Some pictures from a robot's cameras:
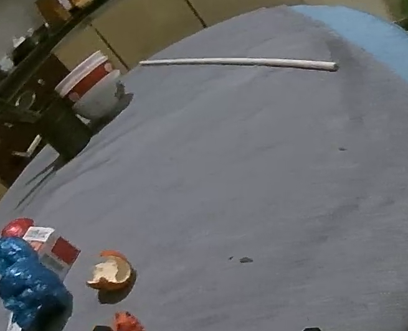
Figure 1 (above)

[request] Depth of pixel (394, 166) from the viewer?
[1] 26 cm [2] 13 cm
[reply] 1
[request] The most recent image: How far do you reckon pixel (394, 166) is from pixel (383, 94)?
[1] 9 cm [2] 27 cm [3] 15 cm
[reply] 1
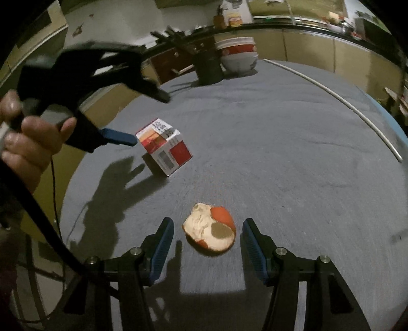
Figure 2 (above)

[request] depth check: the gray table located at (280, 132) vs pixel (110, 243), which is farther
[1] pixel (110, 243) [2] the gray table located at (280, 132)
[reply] 2
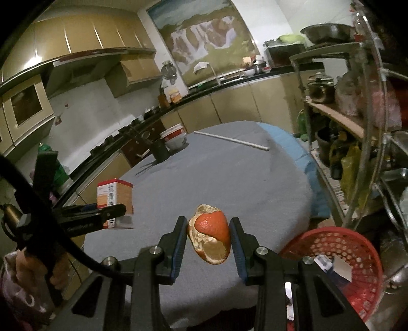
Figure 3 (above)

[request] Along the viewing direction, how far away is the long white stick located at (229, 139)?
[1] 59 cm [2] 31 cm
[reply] 1
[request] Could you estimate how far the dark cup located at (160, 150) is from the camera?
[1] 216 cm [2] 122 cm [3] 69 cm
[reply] 3
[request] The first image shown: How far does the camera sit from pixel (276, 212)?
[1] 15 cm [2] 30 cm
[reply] 2
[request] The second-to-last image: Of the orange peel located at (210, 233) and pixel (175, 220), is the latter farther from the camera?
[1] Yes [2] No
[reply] 1
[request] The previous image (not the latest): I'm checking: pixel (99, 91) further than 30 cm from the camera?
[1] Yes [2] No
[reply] 1
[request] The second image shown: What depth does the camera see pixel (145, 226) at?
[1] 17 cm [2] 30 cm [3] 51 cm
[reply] 1
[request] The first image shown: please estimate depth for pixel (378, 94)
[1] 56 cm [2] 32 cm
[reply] 2
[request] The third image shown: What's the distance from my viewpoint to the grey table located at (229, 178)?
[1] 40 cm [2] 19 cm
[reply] 1
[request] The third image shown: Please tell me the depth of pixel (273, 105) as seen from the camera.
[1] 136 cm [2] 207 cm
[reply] 1
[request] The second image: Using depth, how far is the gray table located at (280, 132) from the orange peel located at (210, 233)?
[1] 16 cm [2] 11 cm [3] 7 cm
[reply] 1
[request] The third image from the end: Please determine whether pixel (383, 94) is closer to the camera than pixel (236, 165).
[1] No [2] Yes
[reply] 2
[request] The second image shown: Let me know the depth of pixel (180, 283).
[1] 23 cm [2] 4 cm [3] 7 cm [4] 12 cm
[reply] 4
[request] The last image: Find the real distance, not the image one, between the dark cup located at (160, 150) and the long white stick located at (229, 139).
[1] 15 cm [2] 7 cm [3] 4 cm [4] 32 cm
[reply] 4
